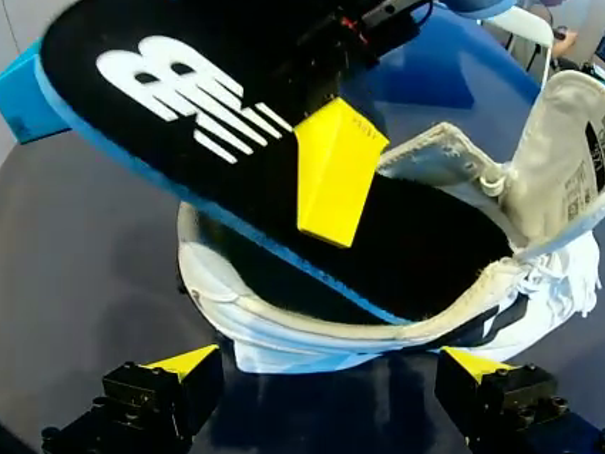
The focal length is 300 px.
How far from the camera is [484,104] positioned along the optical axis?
0.33 meters

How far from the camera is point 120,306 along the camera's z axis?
0.648 ft

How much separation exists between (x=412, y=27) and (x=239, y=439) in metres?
0.24

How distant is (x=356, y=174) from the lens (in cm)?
8.7

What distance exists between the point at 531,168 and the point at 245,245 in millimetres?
133

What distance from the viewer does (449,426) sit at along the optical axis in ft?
0.48

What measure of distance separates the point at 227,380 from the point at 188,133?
0.16 m

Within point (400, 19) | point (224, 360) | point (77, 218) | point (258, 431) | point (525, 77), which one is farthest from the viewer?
point (525, 77)

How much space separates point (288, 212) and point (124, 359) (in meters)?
0.18

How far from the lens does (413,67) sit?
37.8 centimetres

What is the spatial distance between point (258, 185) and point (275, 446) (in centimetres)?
15.8

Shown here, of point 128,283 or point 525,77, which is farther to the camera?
point 525,77

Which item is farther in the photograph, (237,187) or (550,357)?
(550,357)

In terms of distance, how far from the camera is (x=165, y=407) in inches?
2.46

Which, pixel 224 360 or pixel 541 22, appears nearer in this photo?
pixel 224 360

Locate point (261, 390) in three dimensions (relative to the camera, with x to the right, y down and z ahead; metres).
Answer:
(-0.028, 0.101, 0.167)

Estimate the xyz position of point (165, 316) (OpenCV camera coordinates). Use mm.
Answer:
(-99, 63, 194)

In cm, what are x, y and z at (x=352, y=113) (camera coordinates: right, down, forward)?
(1.4, -3.4, 8.4)

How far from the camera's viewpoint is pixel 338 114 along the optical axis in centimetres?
8.3

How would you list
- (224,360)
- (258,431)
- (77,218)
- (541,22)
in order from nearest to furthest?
(258,431), (224,360), (77,218), (541,22)

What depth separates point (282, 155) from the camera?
0.288 ft

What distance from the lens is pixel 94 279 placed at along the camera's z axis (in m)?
0.21

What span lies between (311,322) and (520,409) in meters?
0.08
